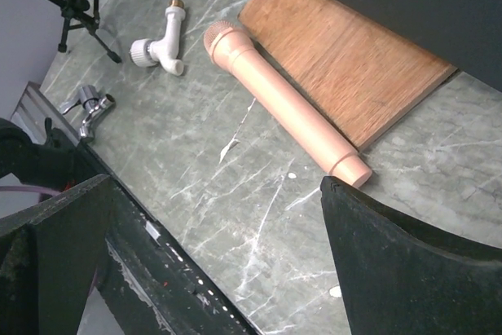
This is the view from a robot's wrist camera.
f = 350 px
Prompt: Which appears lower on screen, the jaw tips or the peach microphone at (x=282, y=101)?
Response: The jaw tips are lower in the 2D image.

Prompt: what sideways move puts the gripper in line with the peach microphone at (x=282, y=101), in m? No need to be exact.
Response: Something like 0.05 meters right.

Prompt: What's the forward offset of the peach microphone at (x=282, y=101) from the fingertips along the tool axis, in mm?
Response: I'd say 155 millimeters.

